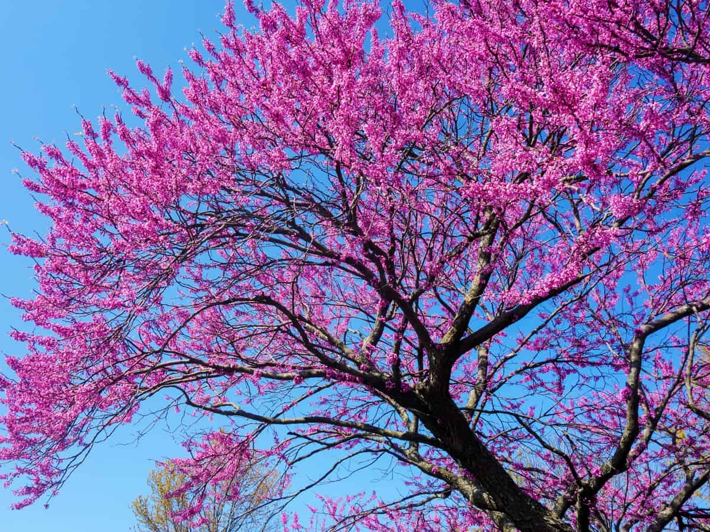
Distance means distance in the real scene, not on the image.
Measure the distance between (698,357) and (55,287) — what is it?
840 centimetres

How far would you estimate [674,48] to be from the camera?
2.89m

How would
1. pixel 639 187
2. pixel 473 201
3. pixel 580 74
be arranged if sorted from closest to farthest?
pixel 580 74
pixel 639 187
pixel 473 201

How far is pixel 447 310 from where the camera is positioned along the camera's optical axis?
5.91 metres

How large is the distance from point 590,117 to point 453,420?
125 inches

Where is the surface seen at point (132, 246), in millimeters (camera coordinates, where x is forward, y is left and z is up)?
(3984, 1967, 176)

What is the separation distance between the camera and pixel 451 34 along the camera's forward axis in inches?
208

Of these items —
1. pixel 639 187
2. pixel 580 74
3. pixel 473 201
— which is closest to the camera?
pixel 580 74

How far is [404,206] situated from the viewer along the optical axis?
4605mm

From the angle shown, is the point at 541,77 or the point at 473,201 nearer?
the point at 541,77

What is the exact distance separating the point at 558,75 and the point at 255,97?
9.53 ft

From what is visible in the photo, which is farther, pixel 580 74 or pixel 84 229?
pixel 84 229

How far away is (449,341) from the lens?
4.49m

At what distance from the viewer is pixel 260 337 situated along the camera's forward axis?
6906 millimetres

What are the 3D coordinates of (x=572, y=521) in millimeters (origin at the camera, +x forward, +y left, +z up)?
(5863, -2833, -3327)

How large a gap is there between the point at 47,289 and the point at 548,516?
560cm

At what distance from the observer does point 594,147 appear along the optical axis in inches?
113

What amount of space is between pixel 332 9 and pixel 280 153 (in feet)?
5.99

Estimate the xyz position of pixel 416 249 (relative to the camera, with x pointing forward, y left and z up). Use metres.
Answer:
(5.99, -0.82, 0.22)

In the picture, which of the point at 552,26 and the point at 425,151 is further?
the point at 425,151

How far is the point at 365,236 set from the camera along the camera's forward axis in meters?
4.22

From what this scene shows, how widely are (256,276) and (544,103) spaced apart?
3.06 metres

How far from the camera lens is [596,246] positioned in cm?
395
